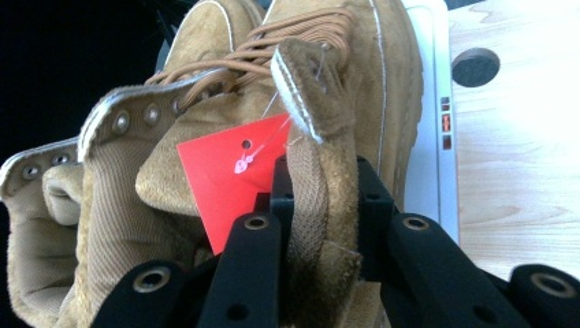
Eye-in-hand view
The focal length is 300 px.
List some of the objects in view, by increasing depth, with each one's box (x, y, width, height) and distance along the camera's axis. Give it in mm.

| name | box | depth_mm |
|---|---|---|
| red paper tag | [178, 115, 112, 139] | 127 |
| white laptop | [402, 0, 58, 243] | 202 |

